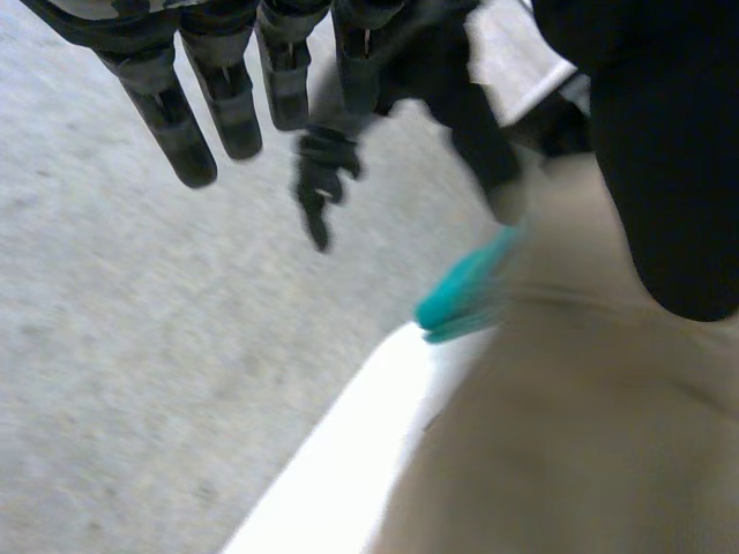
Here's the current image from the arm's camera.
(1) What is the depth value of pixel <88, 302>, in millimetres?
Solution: Somewhere near 660 mm.
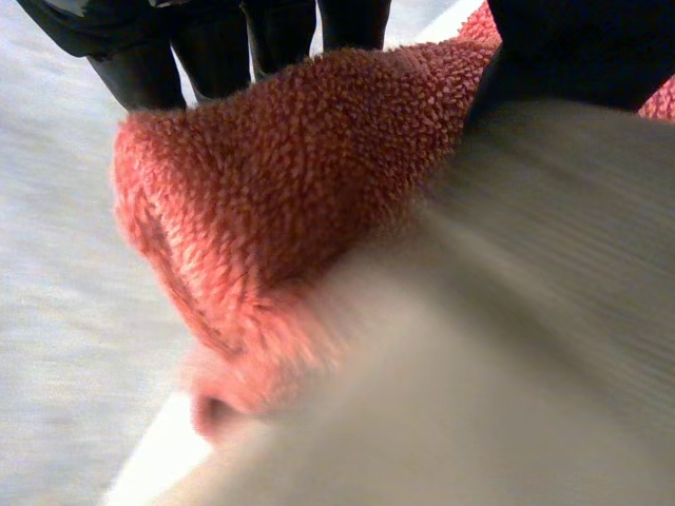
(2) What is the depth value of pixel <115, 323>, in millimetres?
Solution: Somewhere near 495 mm.
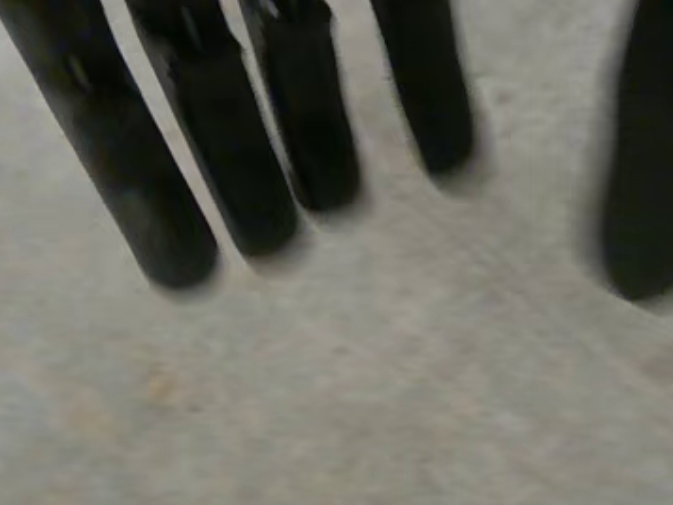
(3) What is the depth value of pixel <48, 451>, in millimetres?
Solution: Somewhere near 578 mm.
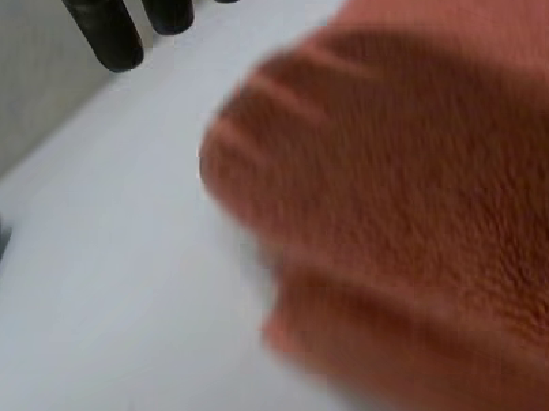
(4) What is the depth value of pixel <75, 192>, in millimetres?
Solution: Somewhere near 431 mm.
